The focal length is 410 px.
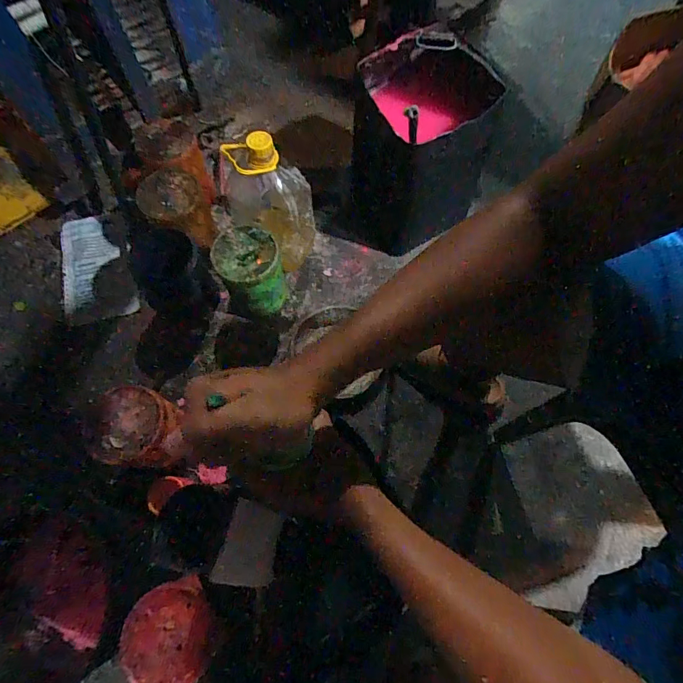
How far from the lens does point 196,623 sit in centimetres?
59.6

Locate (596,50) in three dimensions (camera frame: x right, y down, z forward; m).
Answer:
(0.540, -0.617, 0.865)

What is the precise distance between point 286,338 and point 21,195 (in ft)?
2.412

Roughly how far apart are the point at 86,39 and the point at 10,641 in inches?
44.00

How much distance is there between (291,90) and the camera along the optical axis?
1.052m

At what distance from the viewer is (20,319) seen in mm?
926

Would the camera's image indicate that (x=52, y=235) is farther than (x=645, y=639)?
Yes

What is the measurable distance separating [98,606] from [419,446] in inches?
25.80

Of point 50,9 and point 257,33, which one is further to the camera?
point 257,33

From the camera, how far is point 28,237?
1006 millimetres

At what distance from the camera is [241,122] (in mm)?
1085

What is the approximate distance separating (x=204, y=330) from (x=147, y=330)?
12.1 cm

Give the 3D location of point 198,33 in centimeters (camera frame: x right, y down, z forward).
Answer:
(-30.3, -65.4, 86.7)

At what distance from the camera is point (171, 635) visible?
1.885ft

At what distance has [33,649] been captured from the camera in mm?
673

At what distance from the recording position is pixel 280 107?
108.8 cm

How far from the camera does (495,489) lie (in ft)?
2.758

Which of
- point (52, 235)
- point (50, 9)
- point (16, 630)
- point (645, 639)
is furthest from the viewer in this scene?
point (52, 235)

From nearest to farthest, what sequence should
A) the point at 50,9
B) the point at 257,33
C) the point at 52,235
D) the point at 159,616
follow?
the point at 159,616
the point at 50,9
the point at 257,33
the point at 52,235

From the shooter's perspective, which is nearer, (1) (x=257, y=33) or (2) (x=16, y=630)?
(2) (x=16, y=630)

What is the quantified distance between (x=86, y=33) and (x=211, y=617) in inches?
43.57

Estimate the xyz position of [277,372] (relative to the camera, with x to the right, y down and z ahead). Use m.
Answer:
(-0.141, 0.069, 0.906)

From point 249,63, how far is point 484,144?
0.584 m
